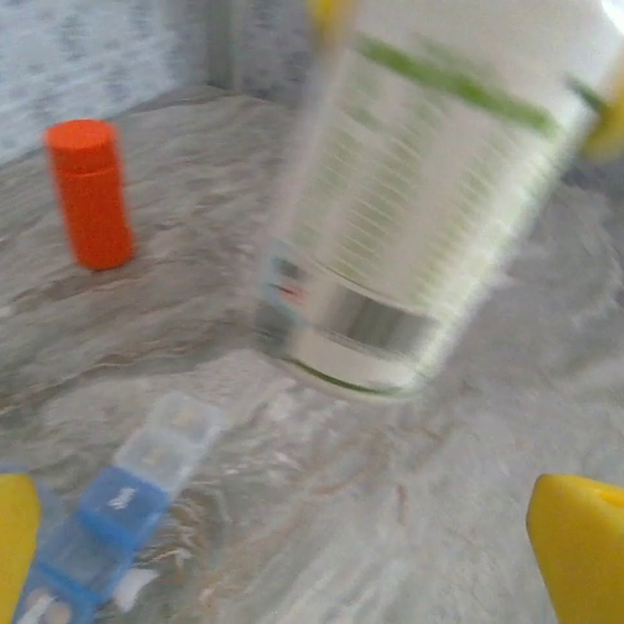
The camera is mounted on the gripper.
If a push sent the orange bottle at (82, 150) sliding toward the white bottle at (455, 107), which direction would it head from the camera's viewpoint, right or left?
right
If crop_x is updated from the white bottle at (455, 107)'s center x to the orange bottle at (82, 150)'s center x, does the crop move toward the right or left?
left
Pulled directly away from the camera, would the white bottle at (455, 107) lead the way ahead of the orange bottle at (82, 150)?
no
